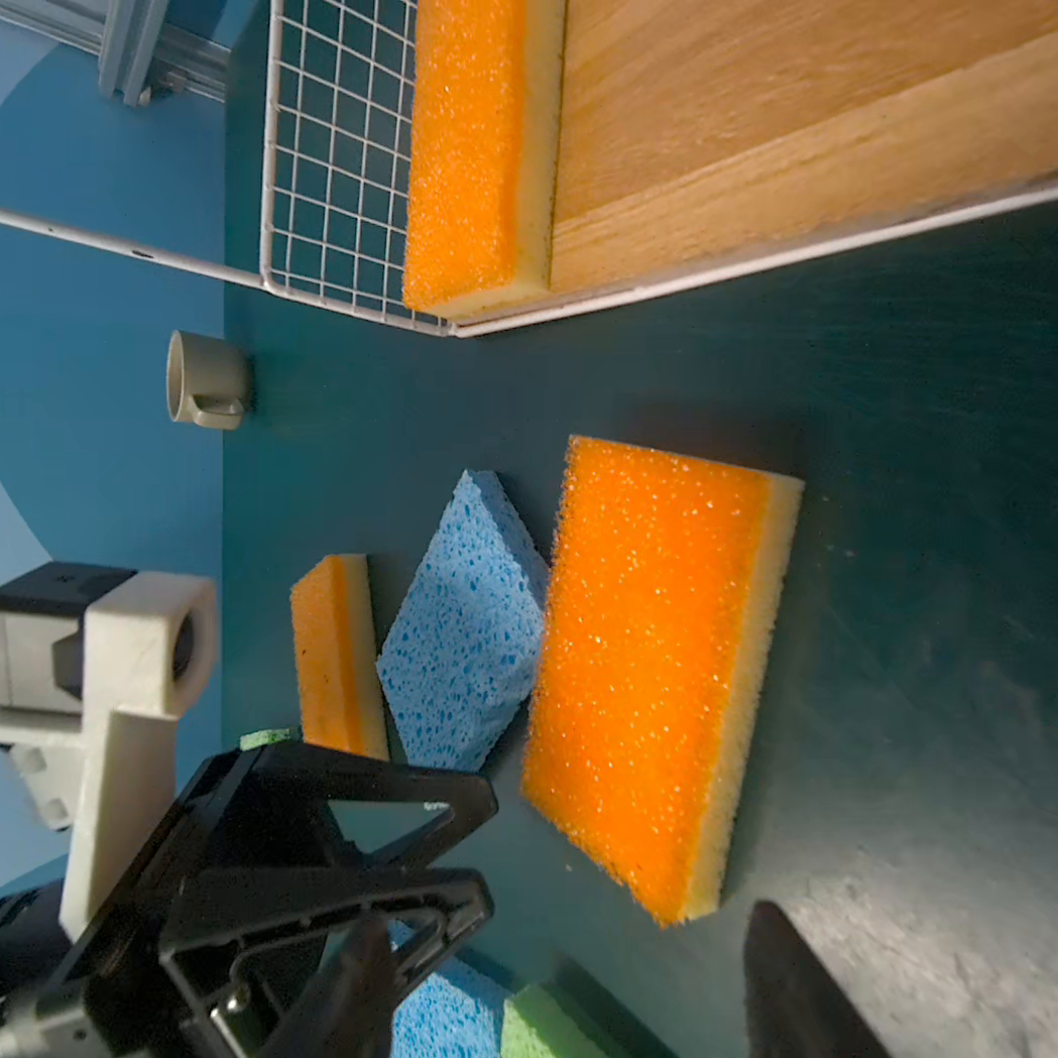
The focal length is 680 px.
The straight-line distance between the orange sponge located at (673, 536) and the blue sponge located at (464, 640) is 11.8 centimeters.
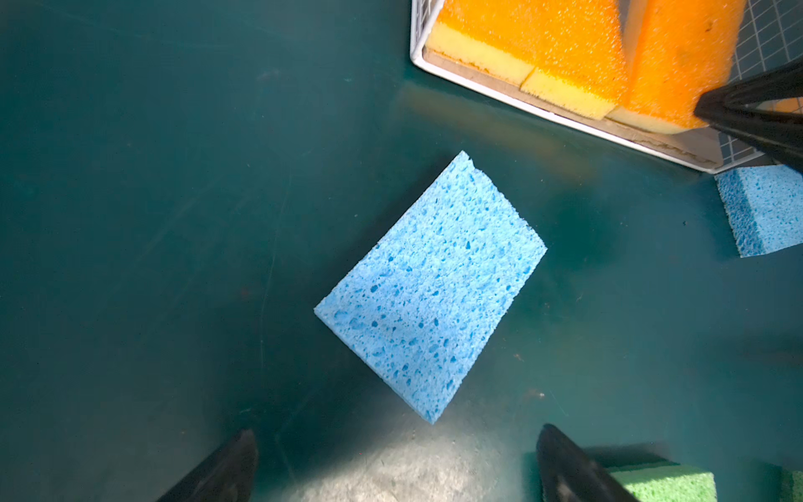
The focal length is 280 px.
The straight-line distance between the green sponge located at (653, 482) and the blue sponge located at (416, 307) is 17.1 centimeters.
